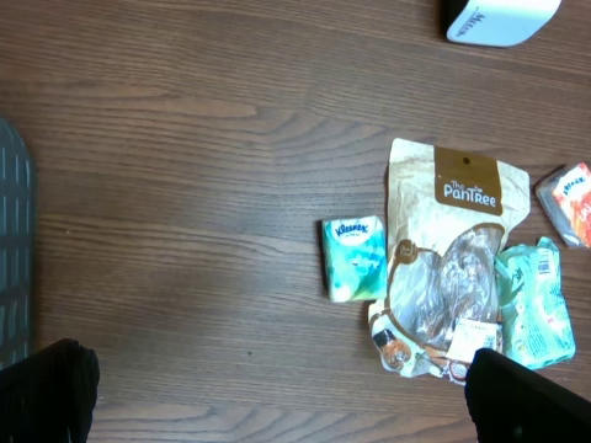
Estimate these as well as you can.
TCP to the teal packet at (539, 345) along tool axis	22 centimeters
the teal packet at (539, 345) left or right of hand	right
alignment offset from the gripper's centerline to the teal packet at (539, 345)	right 26 centimeters and down 21 centimeters
